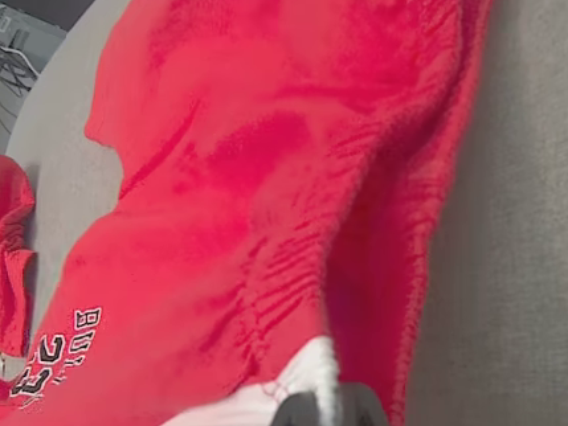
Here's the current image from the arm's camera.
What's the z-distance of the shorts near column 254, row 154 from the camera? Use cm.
Roughly 23cm.
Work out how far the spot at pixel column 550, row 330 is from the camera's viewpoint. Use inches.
Somewhere near 6in.
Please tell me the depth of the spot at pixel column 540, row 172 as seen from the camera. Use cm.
It's about 17cm away.
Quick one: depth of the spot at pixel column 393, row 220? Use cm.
Its depth is about 18cm.
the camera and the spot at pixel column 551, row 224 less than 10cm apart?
No.
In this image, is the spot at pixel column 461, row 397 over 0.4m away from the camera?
No.
